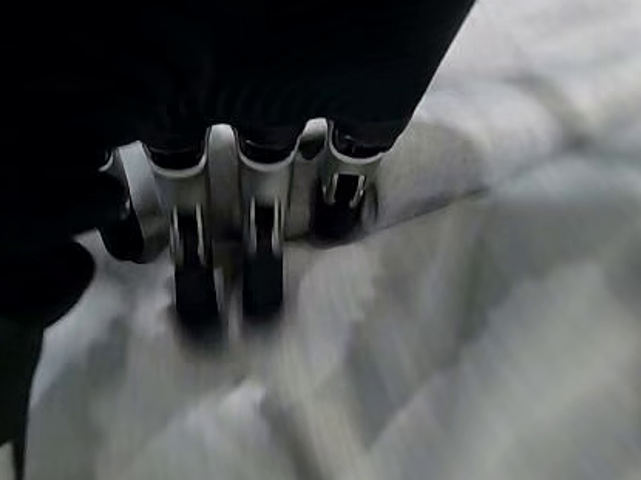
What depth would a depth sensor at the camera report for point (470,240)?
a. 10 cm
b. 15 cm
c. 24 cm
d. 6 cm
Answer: b. 15 cm
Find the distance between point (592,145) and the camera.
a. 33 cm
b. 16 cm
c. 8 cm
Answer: b. 16 cm
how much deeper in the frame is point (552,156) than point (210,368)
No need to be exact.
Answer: 3 cm
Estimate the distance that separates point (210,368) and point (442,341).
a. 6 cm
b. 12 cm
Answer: a. 6 cm
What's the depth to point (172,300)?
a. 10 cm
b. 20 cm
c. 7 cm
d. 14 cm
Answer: d. 14 cm
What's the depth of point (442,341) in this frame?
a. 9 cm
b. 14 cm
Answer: b. 14 cm
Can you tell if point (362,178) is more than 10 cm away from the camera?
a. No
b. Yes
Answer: b. Yes
